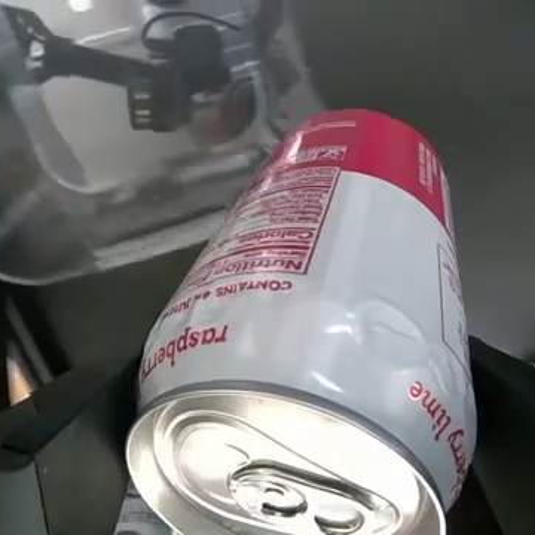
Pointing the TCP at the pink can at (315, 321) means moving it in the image up.
